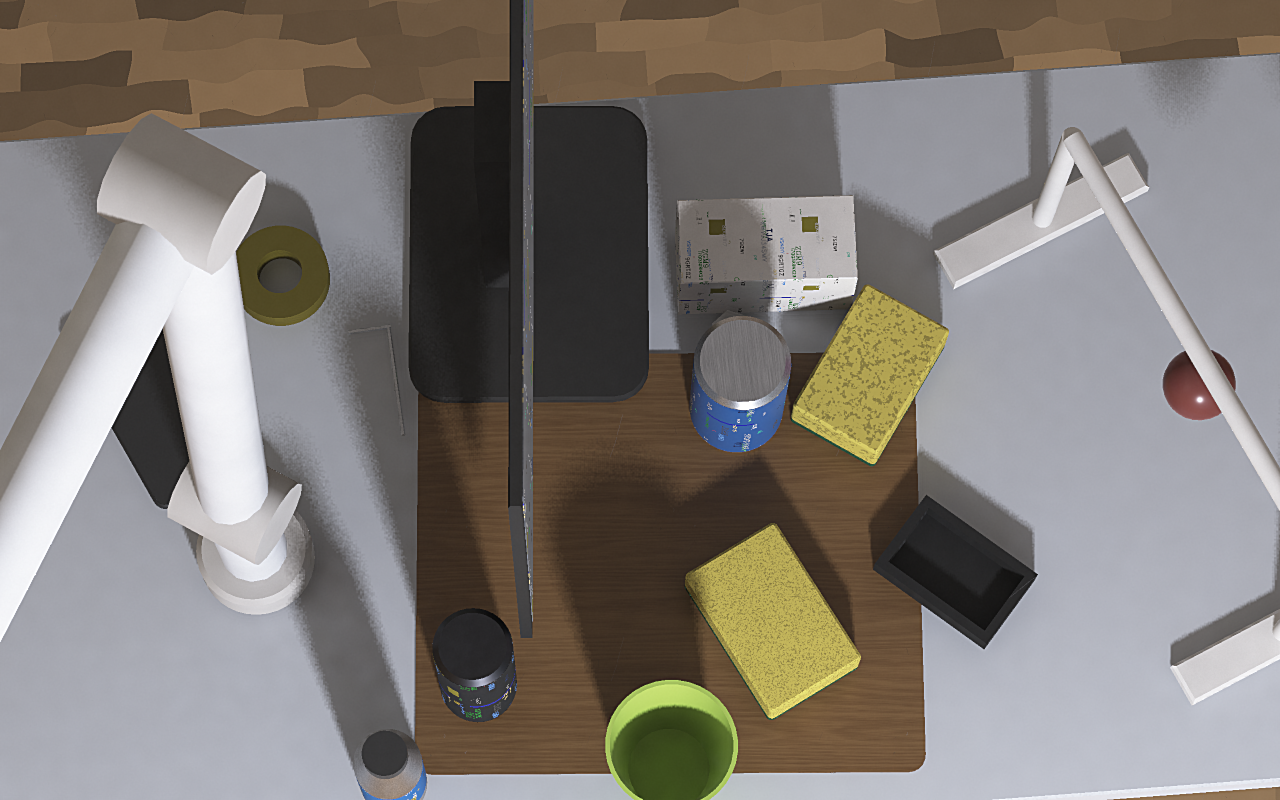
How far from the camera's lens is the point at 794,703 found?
2.507 metres

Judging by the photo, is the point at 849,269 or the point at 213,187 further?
the point at 849,269

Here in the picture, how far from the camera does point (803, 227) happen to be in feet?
8.333

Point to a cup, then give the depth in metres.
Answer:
(671, 743), 2.511 metres

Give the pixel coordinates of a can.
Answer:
(475,664)

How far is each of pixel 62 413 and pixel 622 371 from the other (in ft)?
2.437

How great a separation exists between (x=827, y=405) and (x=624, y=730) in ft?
0.895

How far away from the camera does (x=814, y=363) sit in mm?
2590

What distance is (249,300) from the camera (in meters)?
2.579

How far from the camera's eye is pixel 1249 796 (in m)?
3.389

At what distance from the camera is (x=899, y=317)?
8.396 ft

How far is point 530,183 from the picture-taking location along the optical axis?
240.4 cm

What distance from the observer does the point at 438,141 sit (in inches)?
103.16

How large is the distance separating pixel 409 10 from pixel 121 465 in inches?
43.99

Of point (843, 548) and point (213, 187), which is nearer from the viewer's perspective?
point (213, 187)

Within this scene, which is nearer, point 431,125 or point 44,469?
point 44,469

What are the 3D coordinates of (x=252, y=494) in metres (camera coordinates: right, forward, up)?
(-0.246, 2.316, -0.060)

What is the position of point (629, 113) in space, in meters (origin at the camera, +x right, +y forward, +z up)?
(-0.008, 2.628, 0.206)

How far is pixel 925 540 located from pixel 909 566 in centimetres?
2.2
